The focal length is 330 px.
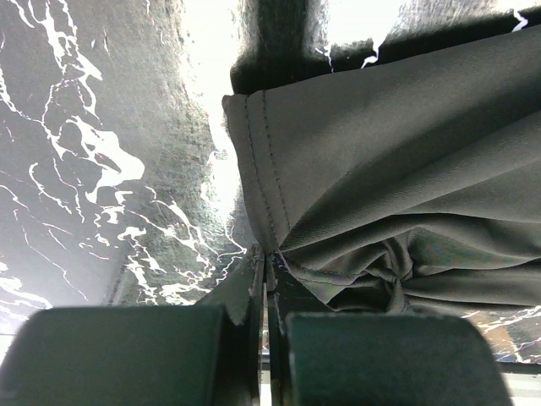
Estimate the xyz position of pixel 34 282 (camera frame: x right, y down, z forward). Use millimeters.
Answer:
(-195, 63, 268)

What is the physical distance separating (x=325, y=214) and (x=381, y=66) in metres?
0.061

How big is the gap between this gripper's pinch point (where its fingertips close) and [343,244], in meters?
0.037

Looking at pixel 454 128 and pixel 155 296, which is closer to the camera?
pixel 454 128

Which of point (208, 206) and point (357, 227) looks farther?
point (208, 206)

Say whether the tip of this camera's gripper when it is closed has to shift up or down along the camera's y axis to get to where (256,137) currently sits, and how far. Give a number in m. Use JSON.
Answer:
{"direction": "up", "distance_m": 0.045}

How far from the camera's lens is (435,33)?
0.348 feet

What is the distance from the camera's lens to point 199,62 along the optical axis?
117 millimetres

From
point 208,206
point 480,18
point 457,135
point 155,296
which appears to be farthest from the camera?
point 155,296

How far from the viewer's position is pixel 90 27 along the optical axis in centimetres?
10.9

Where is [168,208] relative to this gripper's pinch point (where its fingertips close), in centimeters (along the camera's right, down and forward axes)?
(-5.6, -1.8, 3.5)

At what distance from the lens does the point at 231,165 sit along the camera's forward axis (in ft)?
0.513

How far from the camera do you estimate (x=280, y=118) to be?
0.400 ft

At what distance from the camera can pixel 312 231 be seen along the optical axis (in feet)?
0.471

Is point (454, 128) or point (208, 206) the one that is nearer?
point (454, 128)

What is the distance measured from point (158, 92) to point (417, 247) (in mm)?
149

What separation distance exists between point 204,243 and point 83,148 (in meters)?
0.089

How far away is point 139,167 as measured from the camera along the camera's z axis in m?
0.160

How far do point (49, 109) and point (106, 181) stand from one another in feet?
0.142

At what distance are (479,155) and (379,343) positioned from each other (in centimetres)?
11.0

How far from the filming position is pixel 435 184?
0.130 meters

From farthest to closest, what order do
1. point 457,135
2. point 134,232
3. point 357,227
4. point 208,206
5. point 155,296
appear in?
1. point 155,296
2. point 134,232
3. point 208,206
4. point 357,227
5. point 457,135

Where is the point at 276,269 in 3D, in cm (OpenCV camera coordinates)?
(0.2, 2.1, 11.2)

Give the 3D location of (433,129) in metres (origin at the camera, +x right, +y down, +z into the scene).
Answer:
(0.061, -0.029, 0.123)

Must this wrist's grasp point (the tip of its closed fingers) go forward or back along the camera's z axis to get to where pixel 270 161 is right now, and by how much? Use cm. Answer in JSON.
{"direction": "back", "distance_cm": 2.0}

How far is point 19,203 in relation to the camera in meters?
0.186

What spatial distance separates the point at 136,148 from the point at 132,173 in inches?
0.72
